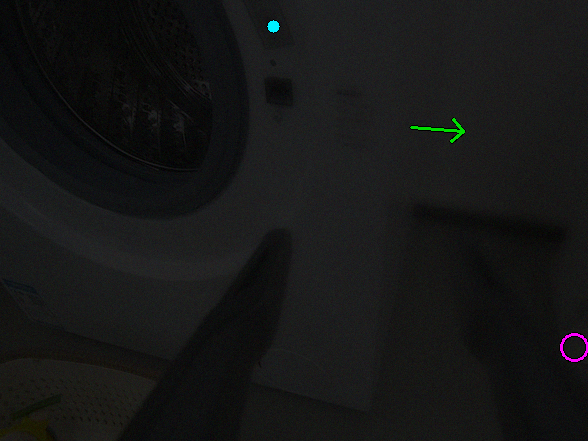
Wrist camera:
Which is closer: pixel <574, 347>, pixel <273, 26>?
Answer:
pixel <273, 26>
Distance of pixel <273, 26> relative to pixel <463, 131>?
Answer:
23.6 in
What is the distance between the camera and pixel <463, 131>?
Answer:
30.5 in
